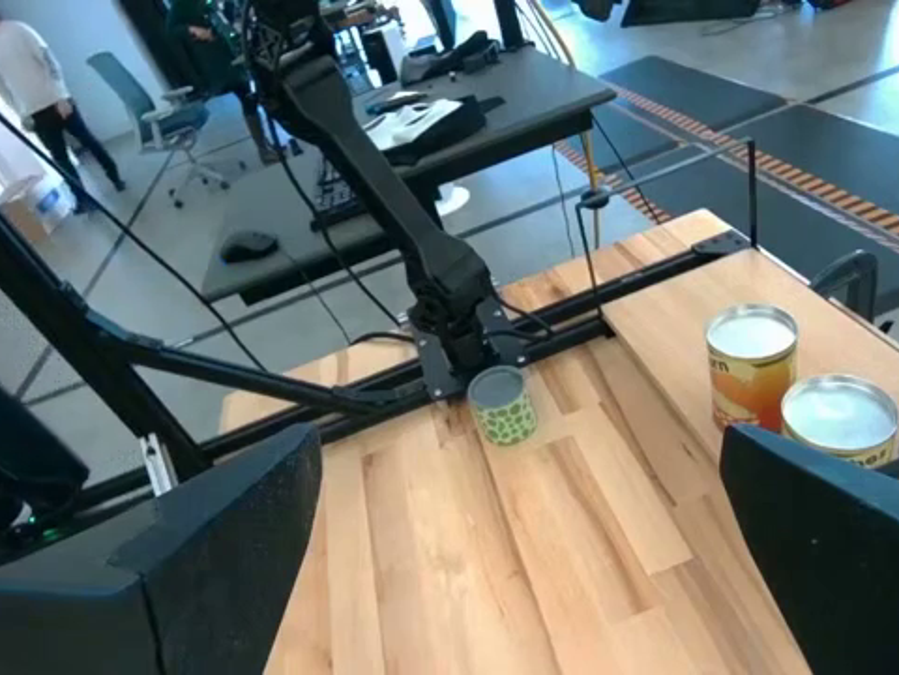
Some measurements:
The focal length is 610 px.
Operator: Claim one: the green dotted can at (x=501, y=404) sits left of the carried can at (x=838, y=411). Claim two: the green dotted can at (x=501, y=404) sits right of the carried can at (x=838, y=411). Which claim is true, the second claim or the first claim?
Robot: the first claim
Operator: If a sensor reports each object's distance from the lens in meters, which reading would be lower, the green dotted can at (x=501, y=404) or the carried can at (x=838, y=411)?
Robot: the carried can
Operator: Were the carried can at (x=838, y=411) swapped with the green dotted can at (x=501, y=404), would the carried can at (x=838, y=411) move toward the right side of the frame?
Robot: no
Operator: If they were exactly equal in size, which would fill more of the frame: the carried can at (x=838, y=411) or the green dotted can at (x=501, y=404)?
Robot: the carried can
